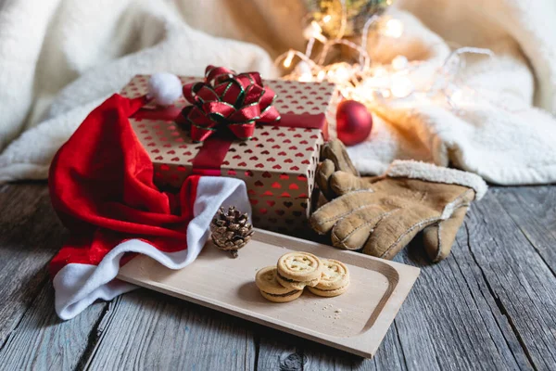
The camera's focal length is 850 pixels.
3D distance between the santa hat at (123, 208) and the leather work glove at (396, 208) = 12.7 inches.
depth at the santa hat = 39.2 inches.
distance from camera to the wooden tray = 34.4 inches.
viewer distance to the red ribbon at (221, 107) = 40.1 inches.
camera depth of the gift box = 39.6 inches.
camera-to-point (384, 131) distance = 48.4 inches.
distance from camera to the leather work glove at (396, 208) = 39.8 inches.
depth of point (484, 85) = 51.8 inches.
